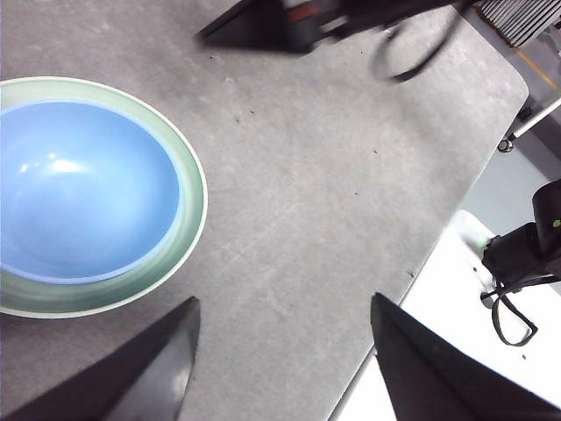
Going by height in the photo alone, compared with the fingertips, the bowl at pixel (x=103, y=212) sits higher.
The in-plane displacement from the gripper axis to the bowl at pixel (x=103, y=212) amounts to 5.3in left and 1.3in down.
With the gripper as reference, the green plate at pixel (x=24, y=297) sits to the left.
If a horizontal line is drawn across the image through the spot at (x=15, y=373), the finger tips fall above it.
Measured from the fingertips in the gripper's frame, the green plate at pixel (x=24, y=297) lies 5.8in left, 2.1in down and 3.4in forward.
